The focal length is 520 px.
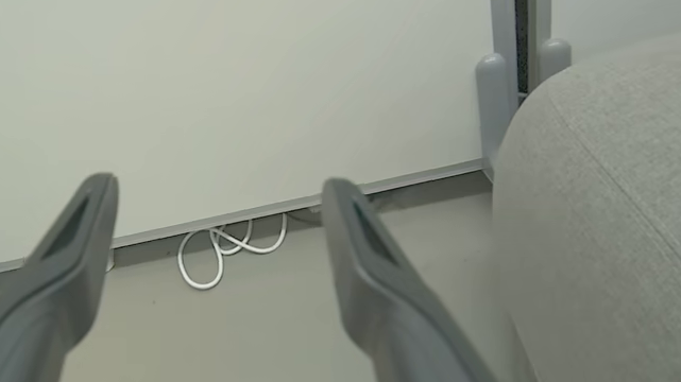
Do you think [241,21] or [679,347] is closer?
[679,347]

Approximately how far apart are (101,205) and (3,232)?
89.9 cm

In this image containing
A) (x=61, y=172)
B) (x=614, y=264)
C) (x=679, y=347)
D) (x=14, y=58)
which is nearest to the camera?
(x=679, y=347)

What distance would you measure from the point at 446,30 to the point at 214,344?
1.750 feet

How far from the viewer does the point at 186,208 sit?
82.3 cm

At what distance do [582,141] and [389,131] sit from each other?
40.4 cm

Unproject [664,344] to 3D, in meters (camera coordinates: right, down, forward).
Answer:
(0.155, 0.074, 0.289)

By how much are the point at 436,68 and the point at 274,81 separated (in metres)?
0.219

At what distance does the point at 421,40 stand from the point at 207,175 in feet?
1.194

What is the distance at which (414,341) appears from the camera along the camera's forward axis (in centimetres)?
7.3

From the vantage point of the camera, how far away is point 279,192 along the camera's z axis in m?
0.825

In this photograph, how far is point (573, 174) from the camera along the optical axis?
392 millimetres

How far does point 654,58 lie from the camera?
1.412 ft

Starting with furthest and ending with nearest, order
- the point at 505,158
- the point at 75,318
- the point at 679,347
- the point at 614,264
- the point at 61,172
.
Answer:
the point at 61,172 > the point at 505,158 > the point at 614,264 > the point at 679,347 > the point at 75,318

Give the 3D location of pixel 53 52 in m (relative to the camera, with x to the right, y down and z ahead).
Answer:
(-0.390, -0.191, 0.645)

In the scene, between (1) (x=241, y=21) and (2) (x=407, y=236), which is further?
(2) (x=407, y=236)

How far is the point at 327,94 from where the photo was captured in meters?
0.740

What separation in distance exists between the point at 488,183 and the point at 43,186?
725 millimetres

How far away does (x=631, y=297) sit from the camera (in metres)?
0.315

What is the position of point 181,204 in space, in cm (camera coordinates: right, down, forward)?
(-25.6, 2.2, 81.7)

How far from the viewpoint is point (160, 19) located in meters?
0.643

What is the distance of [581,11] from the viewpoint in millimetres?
722
